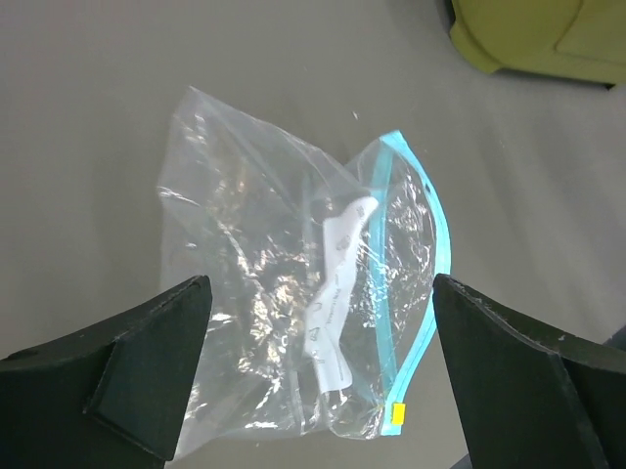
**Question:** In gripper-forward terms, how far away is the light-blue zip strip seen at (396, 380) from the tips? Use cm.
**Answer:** Approx. 1.1 cm.

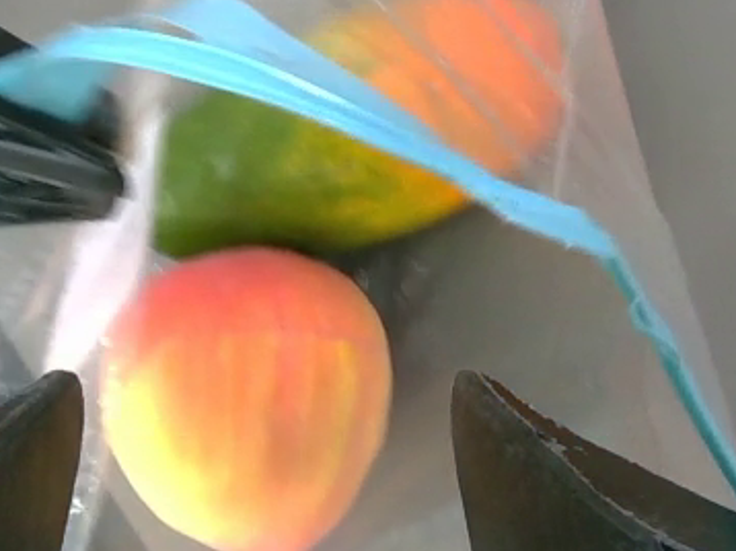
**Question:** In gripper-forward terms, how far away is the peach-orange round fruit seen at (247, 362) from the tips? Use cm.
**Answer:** Approx. 2.1 cm.

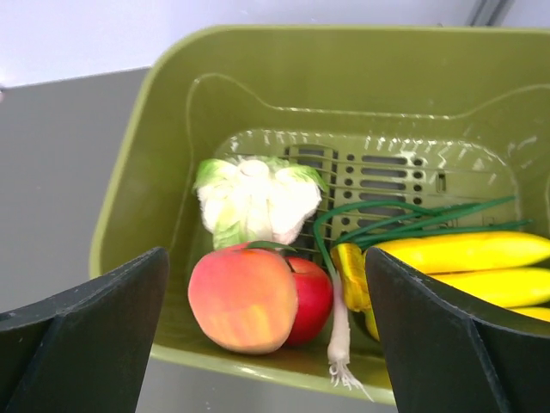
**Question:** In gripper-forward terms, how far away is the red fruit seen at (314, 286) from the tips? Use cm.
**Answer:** Approx. 4.8 cm.

